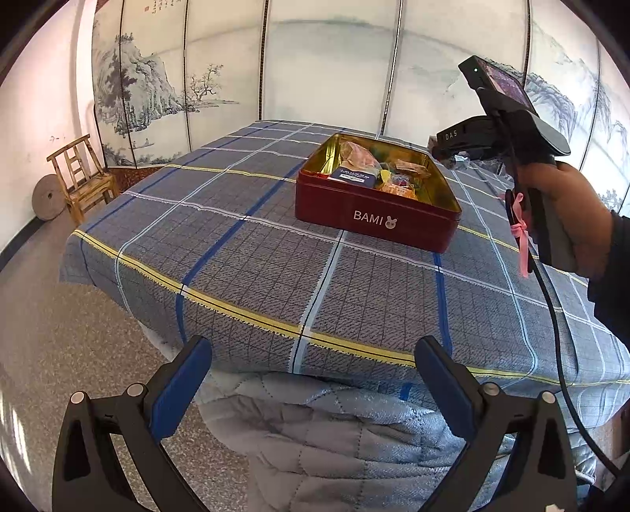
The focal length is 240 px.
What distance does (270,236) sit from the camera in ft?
0.76

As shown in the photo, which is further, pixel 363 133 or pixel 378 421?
pixel 363 133

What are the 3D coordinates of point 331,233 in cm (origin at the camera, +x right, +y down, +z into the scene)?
(1.8, -3.5, 24.5)

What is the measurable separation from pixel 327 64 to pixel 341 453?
101.5cm

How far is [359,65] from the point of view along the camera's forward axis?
24.62 inches

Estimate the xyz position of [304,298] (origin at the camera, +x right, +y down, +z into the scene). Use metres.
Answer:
(-0.007, 0.023, 0.181)

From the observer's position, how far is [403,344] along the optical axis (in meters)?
0.15

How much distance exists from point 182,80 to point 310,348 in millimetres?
1383

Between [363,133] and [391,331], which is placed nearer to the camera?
[391,331]

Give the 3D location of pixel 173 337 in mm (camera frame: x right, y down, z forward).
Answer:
(-133, 67, 196)

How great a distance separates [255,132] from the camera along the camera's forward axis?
559 mm

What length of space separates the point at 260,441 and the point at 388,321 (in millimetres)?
169

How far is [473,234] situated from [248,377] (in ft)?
1.07

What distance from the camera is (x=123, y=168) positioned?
1.24 m

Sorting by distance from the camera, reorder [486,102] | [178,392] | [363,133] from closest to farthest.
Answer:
1. [178,392]
2. [486,102]
3. [363,133]

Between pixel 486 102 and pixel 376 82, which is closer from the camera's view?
pixel 486 102

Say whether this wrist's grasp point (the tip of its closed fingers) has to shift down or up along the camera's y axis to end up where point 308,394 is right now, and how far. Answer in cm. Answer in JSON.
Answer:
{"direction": "down", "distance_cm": 6.7}

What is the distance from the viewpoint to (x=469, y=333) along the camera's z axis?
0.17 meters

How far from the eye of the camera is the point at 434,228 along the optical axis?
222 mm

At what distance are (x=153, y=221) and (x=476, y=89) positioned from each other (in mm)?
378

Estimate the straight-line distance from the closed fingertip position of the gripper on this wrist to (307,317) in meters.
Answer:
0.04

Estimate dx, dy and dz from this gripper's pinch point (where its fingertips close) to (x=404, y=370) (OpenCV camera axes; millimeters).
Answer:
(63, 36, 19)

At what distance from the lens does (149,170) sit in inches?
48.08

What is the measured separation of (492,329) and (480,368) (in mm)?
47

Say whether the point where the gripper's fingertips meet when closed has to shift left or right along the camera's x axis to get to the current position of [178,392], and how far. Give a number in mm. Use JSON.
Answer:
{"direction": "left", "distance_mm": 48}

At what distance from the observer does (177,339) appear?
194 millimetres

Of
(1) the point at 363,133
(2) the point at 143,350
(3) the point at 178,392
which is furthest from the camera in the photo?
(2) the point at 143,350
